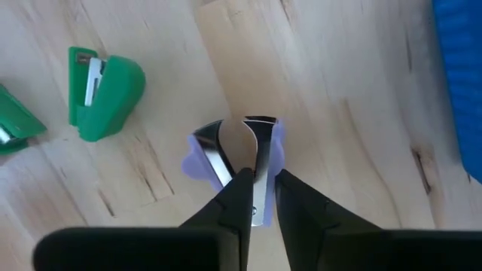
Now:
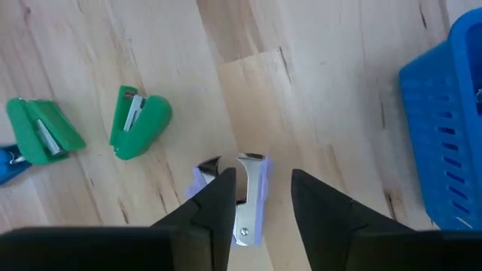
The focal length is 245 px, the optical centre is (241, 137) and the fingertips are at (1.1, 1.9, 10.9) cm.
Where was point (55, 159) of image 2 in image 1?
[9, 149]
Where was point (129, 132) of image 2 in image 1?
[92, 107]
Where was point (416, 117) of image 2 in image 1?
[454, 53]
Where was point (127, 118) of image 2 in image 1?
[87, 89]
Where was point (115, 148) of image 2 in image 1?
[78, 129]
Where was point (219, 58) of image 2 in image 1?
[195, 0]
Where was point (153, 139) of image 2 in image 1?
[126, 113]
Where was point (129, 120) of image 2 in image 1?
[90, 92]
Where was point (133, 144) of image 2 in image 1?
[99, 120]
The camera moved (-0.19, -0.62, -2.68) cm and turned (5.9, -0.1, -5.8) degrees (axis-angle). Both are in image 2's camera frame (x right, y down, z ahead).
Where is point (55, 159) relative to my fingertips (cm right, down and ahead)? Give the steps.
In image 1: (9, 149)
Lens distortion: small
Without the rotation = (9, 149) rotated by (-5.9, 0.1, 5.8) degrees = (7, 151)
Disparity in x = 7 - 55 = -48 px
Pixels from centre = 7 - 241 = -234 px
Depth = (focal length * move right - pixels from centre * move ahead) / disparity = (245 * (-0.19) - (-234) * (-2.68)) / (-48) = (-46.55 - 627.12) / (-48) = -673.67 / (-48) = 14.0 cm
Right of the camera ≈ -10.8 cm
Down from the camera ≈ 1.3 cm
Offset = (right, down, depth) - fingertips = (-10.8, 1.3, 14.0) - (1.1, 1.9, 10.9) = (-11.9, -0.6, 3.1) cm
If I closed now, would that point be between the fingertips? no
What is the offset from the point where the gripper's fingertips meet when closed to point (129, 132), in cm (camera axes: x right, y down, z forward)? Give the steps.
In image 1: (92, 107)
Lens distortion: small
Without the rotation = (92, 107) rotated by (-5.9, 0.1, 5.8) degrees = (97, 118)
Disparity in x = 97 - 129 = -32 px
Pixels from centre = 97 - 241 = -144 px
Depth = (focal length * move right - pixels from centre * move ahead) / disparity = (245 * (-0.19) - (-144) * (-2.68)) / (-32) = (-46.55 - 385.92) / (-32) = -432.47 / (-32) = 13.5 cm
Right of the camera = (x - centre x) * depth / focal length = (129 - 241) * 13.5 / 245 = -6.2 cm
Down from the camera = (y - centre y) * depth / focal length = (132 - 137) * 13.5 / 245 = -0.3 cm
Offset = (right, down, depth) - fingertips = (-6.2, -0.3, 13.5) - (1.1, 1.9, 10.9) = (-7.3, -2.2, 2.6) cm
If I closed now, would that point be between the fingertips? no
